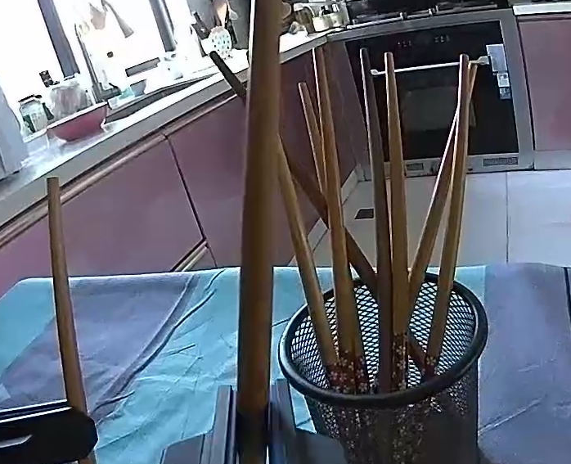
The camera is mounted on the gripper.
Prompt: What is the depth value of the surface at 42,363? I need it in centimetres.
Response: 41.7cm

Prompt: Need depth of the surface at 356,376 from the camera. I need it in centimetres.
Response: 22.3cm

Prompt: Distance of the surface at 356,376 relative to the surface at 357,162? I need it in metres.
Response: 2.364m

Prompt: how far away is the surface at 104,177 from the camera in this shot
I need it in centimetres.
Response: 102.1cm

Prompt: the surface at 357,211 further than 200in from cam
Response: No

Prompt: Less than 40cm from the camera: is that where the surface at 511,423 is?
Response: Yes

